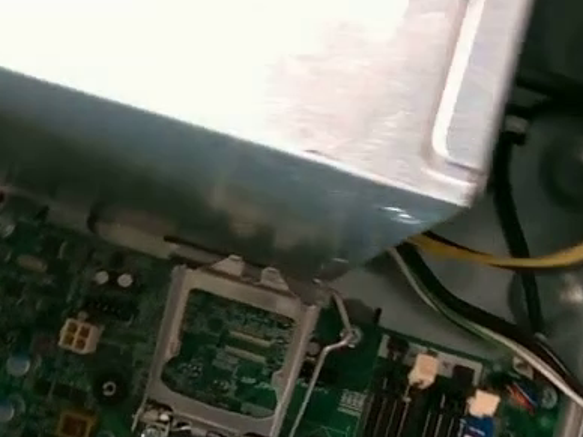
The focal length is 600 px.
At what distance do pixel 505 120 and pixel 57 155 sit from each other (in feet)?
0.57

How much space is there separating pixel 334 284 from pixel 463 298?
50mm

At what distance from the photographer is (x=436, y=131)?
7.8cm

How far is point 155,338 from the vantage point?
0.21 metres

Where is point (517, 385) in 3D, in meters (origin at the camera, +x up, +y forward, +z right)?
(-0.057, 0.203, 0.077)

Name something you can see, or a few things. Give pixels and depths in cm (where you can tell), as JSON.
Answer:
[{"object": "wire lever", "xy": [311, 382]}, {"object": "metal power supply box", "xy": [224, 122], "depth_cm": 7.7}, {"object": "load plate", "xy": [230, 349], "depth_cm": 21.0}]

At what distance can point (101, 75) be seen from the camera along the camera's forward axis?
3.03 inches

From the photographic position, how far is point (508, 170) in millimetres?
240

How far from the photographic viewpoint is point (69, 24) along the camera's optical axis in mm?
78

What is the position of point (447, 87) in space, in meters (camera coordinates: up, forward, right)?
(0.017, 0.079, 0.020)

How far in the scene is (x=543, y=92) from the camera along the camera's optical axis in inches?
9.61

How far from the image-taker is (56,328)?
0.676ft

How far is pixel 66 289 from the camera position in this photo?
0.686ft

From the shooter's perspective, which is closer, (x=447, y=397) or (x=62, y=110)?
(x=62, y=110)

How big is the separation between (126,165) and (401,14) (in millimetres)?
61

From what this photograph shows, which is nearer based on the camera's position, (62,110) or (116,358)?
(62,110)

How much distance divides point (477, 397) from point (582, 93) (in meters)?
0.12

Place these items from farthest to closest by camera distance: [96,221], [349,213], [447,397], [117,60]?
[96,221] → [447,397] → [349,213] → [117,60]
